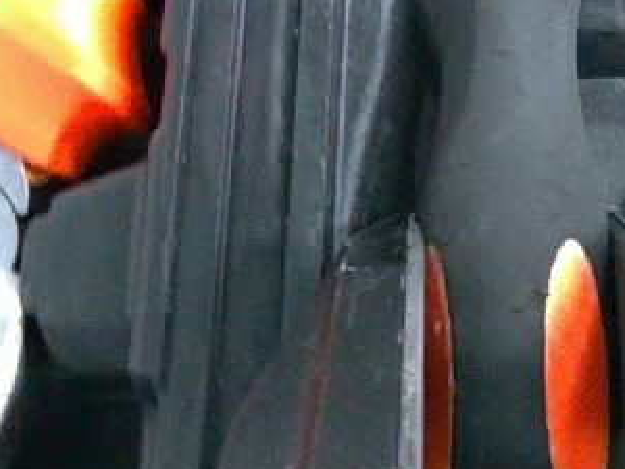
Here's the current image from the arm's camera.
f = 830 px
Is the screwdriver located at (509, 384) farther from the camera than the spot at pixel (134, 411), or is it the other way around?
spot at pixel (134, 411)
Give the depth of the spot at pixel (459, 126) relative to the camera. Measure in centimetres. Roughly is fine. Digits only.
9
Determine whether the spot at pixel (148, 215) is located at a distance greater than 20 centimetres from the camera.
no
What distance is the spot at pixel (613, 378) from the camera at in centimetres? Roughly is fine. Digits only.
8
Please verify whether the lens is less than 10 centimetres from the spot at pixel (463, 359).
yes
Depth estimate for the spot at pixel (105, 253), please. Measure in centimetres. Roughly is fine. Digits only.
10
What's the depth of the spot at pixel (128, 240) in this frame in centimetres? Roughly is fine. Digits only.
10
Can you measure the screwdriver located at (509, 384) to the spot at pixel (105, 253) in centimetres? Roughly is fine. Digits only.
5
